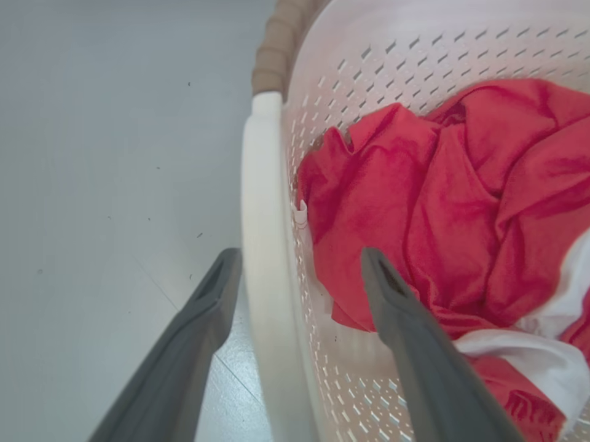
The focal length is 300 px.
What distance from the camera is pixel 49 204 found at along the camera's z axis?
227 millimetres

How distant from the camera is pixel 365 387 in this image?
0.19 meters

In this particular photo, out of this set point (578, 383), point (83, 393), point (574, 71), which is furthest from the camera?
point (83, 393)

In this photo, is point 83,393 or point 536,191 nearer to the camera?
point 536,191

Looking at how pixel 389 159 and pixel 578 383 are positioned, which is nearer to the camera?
pixel 578 383

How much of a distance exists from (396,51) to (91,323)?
0.891 feet

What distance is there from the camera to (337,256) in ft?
0.61

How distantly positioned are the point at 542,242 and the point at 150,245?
0.25 metres

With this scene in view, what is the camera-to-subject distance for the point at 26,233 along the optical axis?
0.743 ft

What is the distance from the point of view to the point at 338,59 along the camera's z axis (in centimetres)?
12.8

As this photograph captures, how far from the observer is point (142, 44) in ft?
0.75

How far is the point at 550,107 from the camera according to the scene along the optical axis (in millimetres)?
159

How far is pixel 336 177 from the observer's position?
7.29 inches

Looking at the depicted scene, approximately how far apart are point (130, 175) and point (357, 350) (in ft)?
0.69

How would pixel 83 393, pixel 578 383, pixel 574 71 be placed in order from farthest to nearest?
pixel 83 393, pixel 574 71, pixel 578 383

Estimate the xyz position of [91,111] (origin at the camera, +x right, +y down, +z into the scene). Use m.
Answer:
(-0.158, -0.085, 0.228)

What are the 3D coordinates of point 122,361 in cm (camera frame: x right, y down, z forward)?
(-13.0, 10.5, 22.6)

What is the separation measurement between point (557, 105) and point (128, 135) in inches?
11.29

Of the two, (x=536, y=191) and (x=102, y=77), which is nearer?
(x=536, y=191)

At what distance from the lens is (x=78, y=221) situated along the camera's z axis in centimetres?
22.7

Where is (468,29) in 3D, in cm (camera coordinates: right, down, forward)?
(8.4, -9.4, 13.7)

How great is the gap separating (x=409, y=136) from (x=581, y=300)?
0.12m

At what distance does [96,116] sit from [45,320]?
0.524ft
